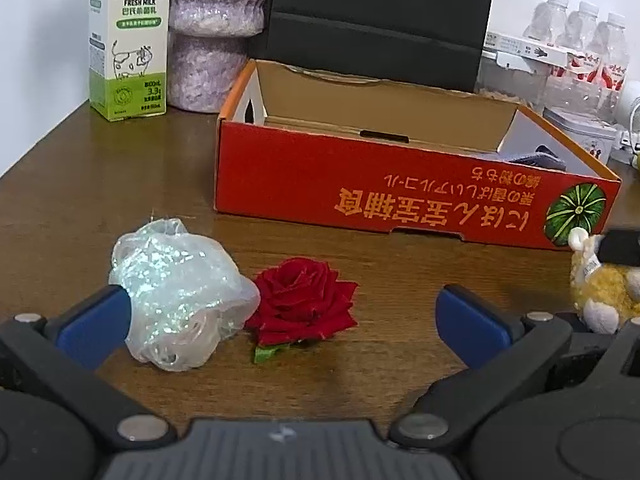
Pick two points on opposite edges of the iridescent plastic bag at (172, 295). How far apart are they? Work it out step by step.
Real size ≈ 6.5 cm
Endpoints: (118, 239), (218, 343)
Apparent size = √((218 − 118)² + (343 − 239)²) = 144 px
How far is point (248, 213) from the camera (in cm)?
34.7
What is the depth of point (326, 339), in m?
0.24
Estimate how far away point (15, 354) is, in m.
0.08
